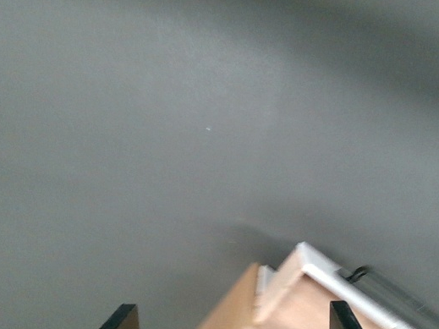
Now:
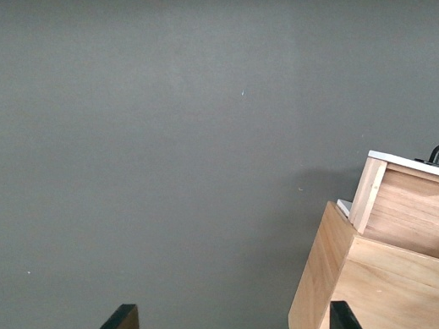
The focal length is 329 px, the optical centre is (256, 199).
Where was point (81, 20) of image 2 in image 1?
out of view
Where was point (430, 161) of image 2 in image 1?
[348, 279]
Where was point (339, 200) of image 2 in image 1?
[265, 267]
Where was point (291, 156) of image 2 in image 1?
[235, 206]
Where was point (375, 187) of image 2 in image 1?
[286, 286]
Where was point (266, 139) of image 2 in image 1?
[216, 182]
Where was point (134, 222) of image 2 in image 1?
[56, 210]
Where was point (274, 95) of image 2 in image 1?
[239, 142]
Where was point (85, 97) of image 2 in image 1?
[46, 67]
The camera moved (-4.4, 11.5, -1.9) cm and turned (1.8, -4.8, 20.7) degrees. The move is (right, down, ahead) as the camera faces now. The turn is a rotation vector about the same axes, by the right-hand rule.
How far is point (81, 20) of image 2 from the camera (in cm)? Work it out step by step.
Same point in image 1: out of view, so can't triangulate
Estimated depth ≈ 57.5 cm
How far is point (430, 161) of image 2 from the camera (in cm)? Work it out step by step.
Same point in image 1: (348, 279)
Lens distortion: small
Without the rotation = (348, 279) rotated by (-1.8, 4.8, -20.7) degrees = (404, 248)
Shift in y = 248 - 161 = 87 px
Pixels from centre = 248 - 199 = 49 px
Depth = (focal length · move down - pixels from centre · move ahead) / shift = (329 · 11.5 - 49 · (-1.9)) / 87 = (3783.5 - (-93.1)) / 87 = 3876.6 / 87 = 44.6 cm
